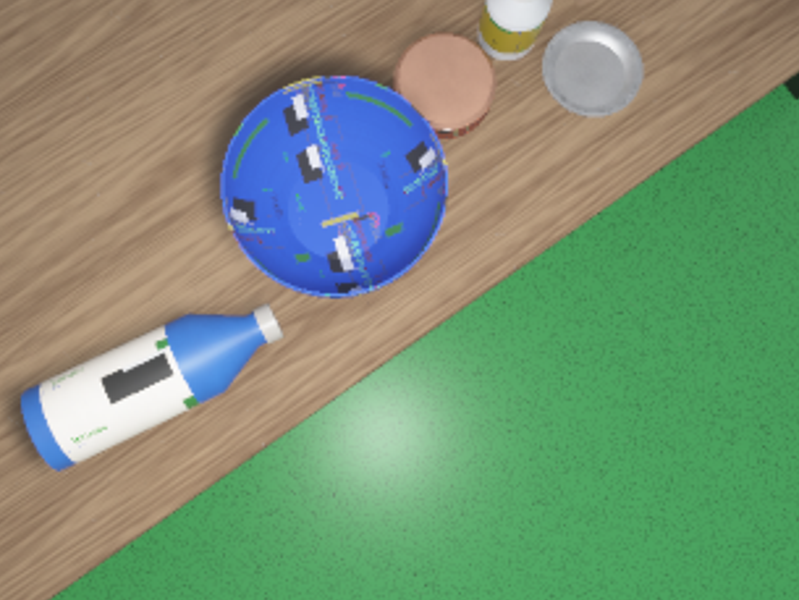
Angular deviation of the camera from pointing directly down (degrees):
7°
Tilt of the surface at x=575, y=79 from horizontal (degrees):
1°
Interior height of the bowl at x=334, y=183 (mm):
88 mm
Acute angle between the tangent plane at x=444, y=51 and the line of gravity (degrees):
89°
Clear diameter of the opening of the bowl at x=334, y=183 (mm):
165 mm
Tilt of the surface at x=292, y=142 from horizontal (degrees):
54°
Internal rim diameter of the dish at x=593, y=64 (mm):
79 mm
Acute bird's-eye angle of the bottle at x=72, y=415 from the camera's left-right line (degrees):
26°
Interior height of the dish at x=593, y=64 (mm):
12 mm
